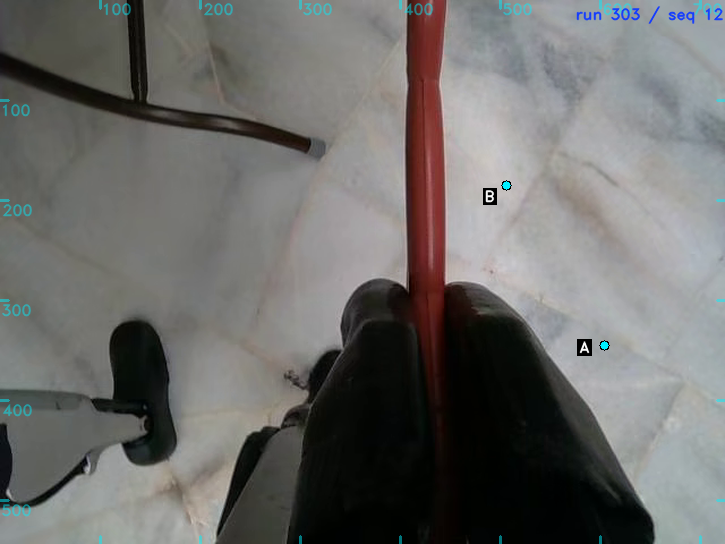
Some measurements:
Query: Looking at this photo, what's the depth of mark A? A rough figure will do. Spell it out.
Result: six hundred forty-four millimetres
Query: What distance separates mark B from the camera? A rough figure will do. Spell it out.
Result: six hundred twenty-eight millimetres
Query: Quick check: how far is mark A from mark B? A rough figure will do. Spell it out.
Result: two hundred sixty-five millimetres
